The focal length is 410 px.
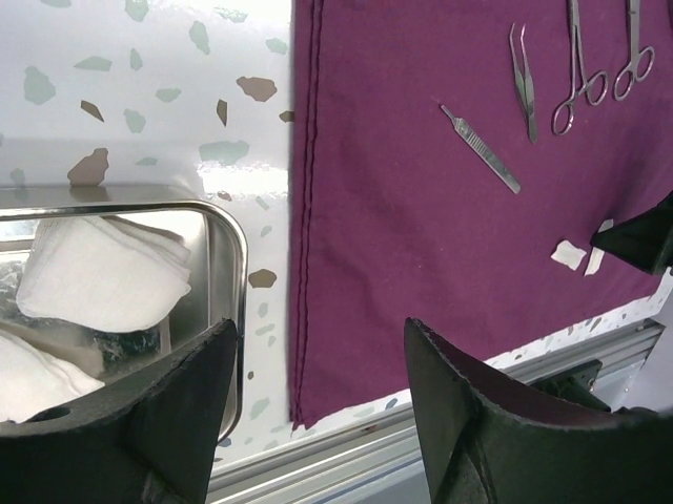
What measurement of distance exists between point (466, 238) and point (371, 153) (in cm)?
12.9

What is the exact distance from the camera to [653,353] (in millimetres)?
741

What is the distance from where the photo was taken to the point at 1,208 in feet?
0.465

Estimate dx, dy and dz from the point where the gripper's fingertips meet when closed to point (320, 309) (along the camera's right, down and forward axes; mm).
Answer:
(-8, 14, 143)

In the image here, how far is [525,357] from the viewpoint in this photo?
505 mm

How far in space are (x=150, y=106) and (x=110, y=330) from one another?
0.113 metres

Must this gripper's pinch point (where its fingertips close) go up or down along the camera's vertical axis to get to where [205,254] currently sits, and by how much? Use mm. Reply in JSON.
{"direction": "up", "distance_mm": 25}

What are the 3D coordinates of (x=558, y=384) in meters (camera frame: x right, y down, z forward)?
(0.303, 0.182, 0.571)

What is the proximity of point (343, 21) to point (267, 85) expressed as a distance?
5.1 centimetres

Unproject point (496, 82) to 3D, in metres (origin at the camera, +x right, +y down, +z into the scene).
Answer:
(0.107, -0.120, 0.283)

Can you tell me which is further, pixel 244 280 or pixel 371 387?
pixel 371 387

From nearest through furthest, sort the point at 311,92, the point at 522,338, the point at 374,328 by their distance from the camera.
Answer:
the point at 311,92 → the point at 374,328 → the point at 522,338

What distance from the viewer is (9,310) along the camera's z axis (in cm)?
19.4

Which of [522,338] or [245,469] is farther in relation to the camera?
[522,338]

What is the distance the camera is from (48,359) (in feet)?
0.674

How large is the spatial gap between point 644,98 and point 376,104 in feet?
0.990

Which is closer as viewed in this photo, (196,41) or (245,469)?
(196,41)

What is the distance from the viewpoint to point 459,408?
84 mm

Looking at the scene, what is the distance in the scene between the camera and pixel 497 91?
0.940ft

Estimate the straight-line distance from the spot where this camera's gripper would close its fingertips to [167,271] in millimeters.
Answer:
103

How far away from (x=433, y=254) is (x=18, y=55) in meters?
0.272

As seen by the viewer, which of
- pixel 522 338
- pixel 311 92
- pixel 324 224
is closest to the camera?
pixel 311 92

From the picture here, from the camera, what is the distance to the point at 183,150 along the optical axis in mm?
204

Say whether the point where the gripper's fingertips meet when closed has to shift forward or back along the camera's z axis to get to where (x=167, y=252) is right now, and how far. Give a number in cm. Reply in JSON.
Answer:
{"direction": "forward", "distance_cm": 6.2}

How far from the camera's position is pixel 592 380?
0.639m

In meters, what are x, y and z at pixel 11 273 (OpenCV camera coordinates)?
(-0.154, 0.008, 0.188)

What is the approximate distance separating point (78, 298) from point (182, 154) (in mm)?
85
